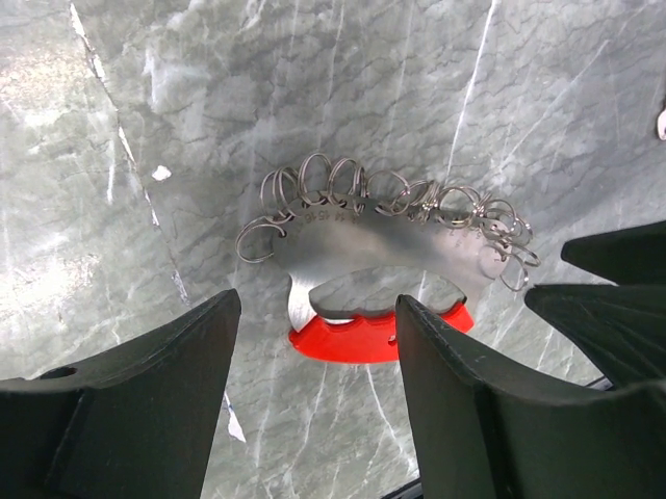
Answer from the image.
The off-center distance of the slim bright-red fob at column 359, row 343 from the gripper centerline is 2.1 centimeters right.
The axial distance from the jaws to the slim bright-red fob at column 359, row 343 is 2.2 centimeters.
